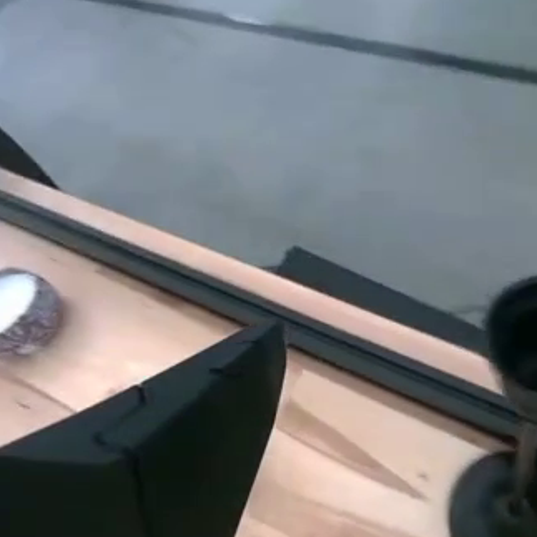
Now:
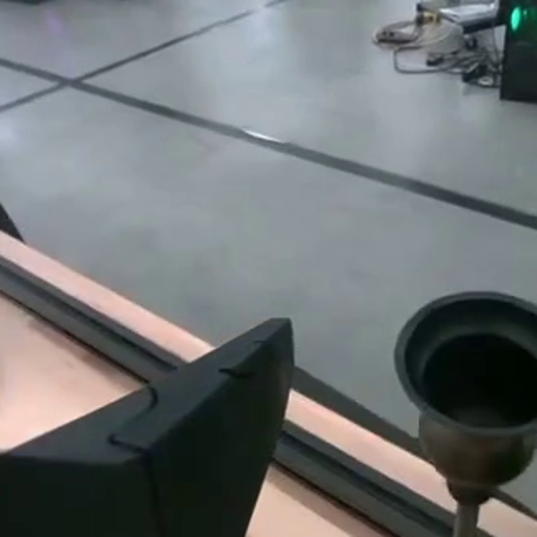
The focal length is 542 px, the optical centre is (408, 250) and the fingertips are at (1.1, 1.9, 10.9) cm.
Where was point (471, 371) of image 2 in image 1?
[535, 334]
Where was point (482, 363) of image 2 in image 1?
out of view
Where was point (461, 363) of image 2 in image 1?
[527, 328]
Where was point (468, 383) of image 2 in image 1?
[533, 342]
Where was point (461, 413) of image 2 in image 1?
[525, 362]
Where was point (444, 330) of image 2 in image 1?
[515, 307]
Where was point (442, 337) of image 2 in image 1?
[512, 314]
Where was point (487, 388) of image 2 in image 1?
out of view
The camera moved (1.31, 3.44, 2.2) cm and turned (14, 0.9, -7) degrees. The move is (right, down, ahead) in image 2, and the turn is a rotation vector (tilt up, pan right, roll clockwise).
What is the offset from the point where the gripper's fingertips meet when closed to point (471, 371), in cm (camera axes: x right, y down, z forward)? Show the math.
Match in image 1: (535, 334)
Lens distortion: small
Corrected for the turn = (535, 334) rotated by (-14, -0.9, 7) degrees = (515, 493)
Shift in y = 493 - 371 = 122 px
Pixels from centre = 493 - 250 = 243 px
Depth = (focal length · move down - pixels from centre · move ahead) / shift = (542 · 3.44 - 243 · 2.2) / 122 = (1864.48 - 534.6) / 122 = 1329.88 / 122 = 10.9 cm
Right of the camera = (x - centre x) · depth / focal length = (471 - 408) · 10.9 / 542 = 1.3 cm
Down from the camera = (y - centre y) · depth / focal length = (371 - 250) · 10.9 / 542 = 2.4 cm
Offset = (right, down, depth) - fingertips = (1.3, 2.4, 10.9) - (1.1, 1.9, 10.9) = (0.2, 0.5, 0.0) cm
Between the fingers? yes
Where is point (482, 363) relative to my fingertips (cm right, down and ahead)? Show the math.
Match in image 1: out of view, so can't triangulate
Depth by eye ≈ 10.9 cm
Right of the camera = (x - centre x) · depth / focal length = (482 - 408) · 10.9 / 542 = 1.5 cm
Down from the camera = (y - centre y) · depth / focal length = (363 - 250) · 10.9 / 542 = 2.3 cm
Offset = (right, down, depth) - fingertips = (1.5, 2.3, 10.9) - (1.1, 1.9, 10.9) = (0.4, 0.4, 0.0) cm
Between the fingers? yes
